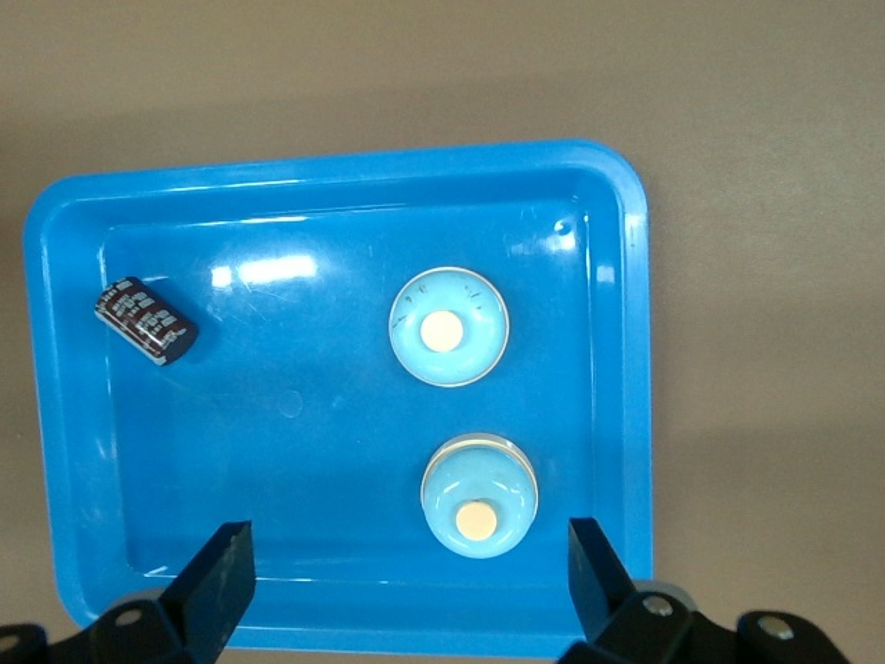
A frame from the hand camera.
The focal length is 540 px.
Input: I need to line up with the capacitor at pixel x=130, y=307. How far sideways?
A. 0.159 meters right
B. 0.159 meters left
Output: B
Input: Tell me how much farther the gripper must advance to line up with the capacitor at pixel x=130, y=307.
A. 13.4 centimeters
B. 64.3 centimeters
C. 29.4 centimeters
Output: A
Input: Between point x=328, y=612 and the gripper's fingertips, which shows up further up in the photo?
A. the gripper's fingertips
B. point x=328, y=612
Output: A
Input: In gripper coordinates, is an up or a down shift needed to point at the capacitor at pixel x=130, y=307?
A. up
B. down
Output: A
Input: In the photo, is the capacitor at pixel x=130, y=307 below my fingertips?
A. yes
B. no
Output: B
